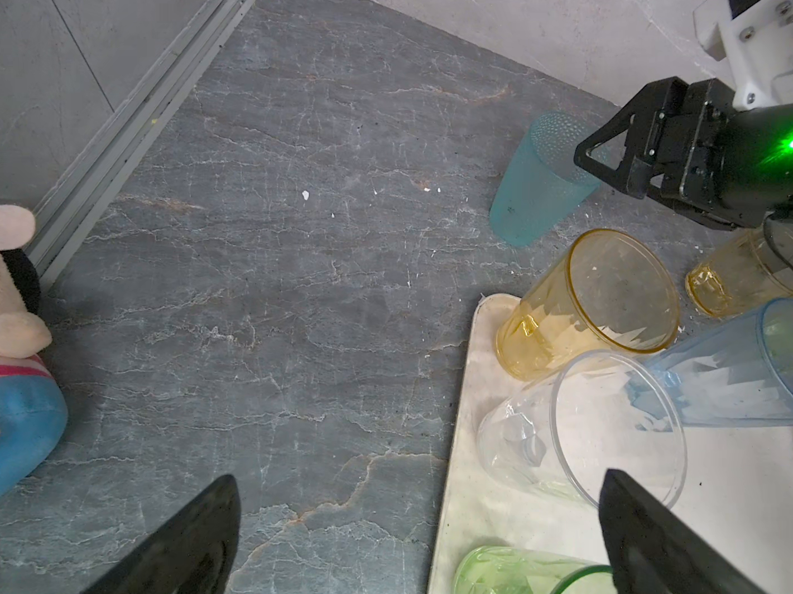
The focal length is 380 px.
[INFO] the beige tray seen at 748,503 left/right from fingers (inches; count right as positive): 12.4
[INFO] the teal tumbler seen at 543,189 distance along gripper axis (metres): 0.267
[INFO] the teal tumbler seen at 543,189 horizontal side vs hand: right
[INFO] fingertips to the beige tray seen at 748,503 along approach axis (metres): 0.172
